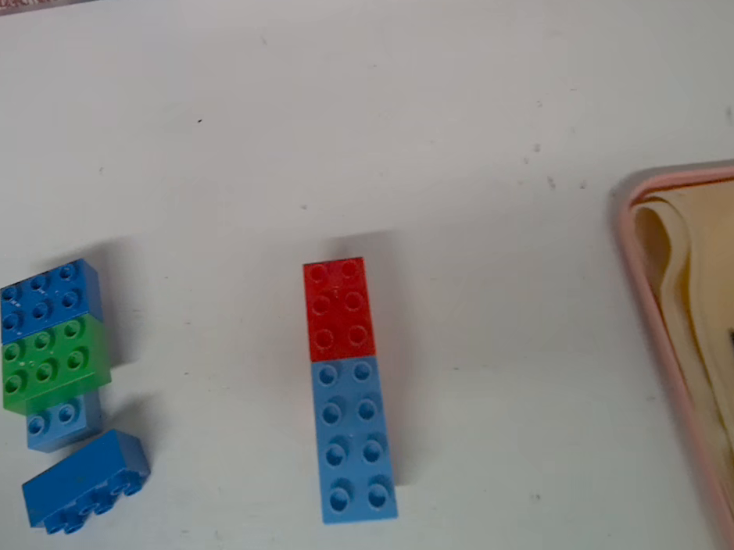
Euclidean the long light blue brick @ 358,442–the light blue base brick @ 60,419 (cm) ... 15.2
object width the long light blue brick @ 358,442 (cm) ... 3.0
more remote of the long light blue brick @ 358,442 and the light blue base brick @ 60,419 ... light blue base brick
